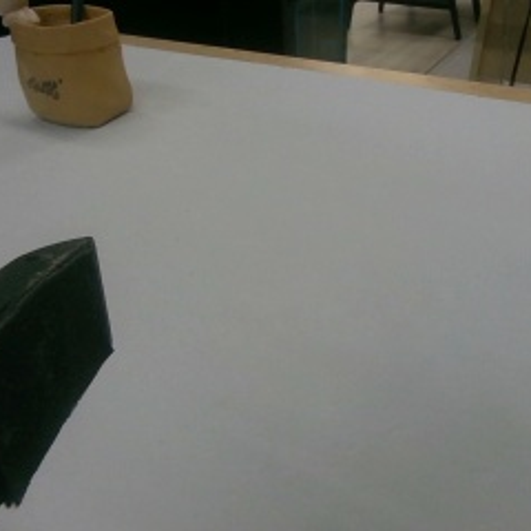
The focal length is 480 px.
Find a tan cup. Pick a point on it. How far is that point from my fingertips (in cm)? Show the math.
Where the fingertips would meet: at (349, 293), depth ≈ 11.2 cm
Tan cup: at (69, 54), depth ≈ 35.1 cm
Ahead = object depth - fingertip depth = 35.1 - 11.2 = 23.9 cm
Right of the fingertips ≈ -18.6 cm
Down from the fingertips ≈ -16.1 cm
Total distance = √(ahead² + right² + down²) = √(23.9² + (-18.6)² + (-16.1)²) = 34.3 cm
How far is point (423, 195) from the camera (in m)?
0.296
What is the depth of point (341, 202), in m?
0.292
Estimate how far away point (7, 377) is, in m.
0.062
